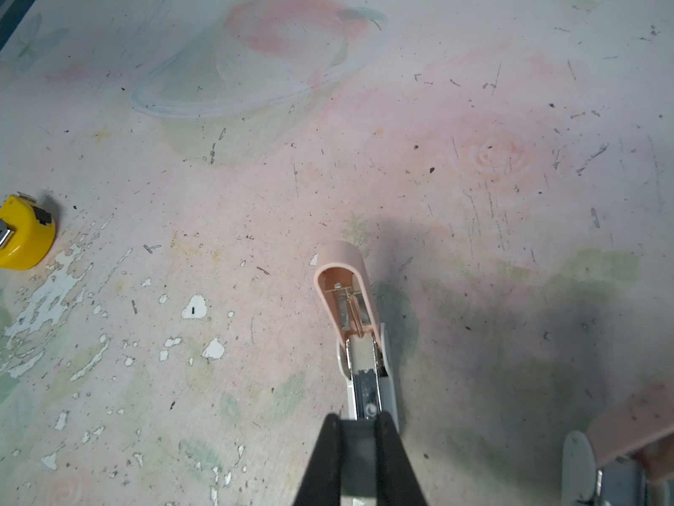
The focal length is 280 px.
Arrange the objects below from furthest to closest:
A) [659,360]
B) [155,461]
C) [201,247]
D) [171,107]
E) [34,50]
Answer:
[34,50] > [171,107] > [201,247] > [155,461] > [659,360]

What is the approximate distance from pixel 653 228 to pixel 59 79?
590mm

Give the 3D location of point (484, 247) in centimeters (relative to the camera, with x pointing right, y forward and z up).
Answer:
(9.4, 17.5, 0.3)

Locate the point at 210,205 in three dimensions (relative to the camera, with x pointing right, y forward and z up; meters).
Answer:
(-0.105, 0.247, 0.036)

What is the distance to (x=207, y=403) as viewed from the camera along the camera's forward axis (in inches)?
7.60

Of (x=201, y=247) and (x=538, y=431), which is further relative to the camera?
(x=201, y=247)

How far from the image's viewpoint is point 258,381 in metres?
0.188

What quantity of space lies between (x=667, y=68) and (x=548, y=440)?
0.236m

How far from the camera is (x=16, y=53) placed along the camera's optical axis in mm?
425

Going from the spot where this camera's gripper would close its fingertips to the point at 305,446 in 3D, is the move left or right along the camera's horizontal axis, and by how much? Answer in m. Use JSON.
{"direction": "left", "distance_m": 0.023}

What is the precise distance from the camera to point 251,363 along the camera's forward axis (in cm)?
19.3

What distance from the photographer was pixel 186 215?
0.823 feet

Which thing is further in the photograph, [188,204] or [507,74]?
[188,204]

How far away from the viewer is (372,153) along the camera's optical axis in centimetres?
22.0

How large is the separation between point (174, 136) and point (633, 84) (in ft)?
1.205

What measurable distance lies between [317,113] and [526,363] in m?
0.229

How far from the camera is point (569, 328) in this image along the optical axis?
0.149 metres

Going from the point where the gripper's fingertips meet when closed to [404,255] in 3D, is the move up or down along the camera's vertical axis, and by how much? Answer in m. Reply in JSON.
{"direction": "up", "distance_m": 0.052}

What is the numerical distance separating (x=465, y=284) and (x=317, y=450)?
0.132 meters

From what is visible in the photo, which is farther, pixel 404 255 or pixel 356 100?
pixel 356 100

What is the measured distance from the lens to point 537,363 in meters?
0.148

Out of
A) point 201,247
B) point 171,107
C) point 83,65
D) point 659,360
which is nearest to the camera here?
point 659,360

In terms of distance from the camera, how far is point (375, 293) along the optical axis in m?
0.185

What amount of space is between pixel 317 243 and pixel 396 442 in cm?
14.6

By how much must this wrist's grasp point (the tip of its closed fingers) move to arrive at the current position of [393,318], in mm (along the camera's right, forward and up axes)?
(32, 85, 15)

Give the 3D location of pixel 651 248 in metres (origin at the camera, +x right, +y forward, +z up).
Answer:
(0.178, 0.150, 0.003)

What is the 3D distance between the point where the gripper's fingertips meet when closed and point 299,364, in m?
0.097
